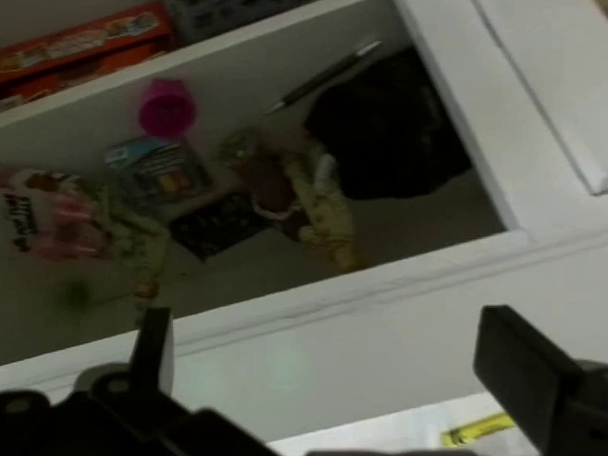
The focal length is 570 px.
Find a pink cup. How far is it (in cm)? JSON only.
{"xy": [167, 108], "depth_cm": 56.9}
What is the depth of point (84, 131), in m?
0.597
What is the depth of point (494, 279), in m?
0.342
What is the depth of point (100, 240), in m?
0.724
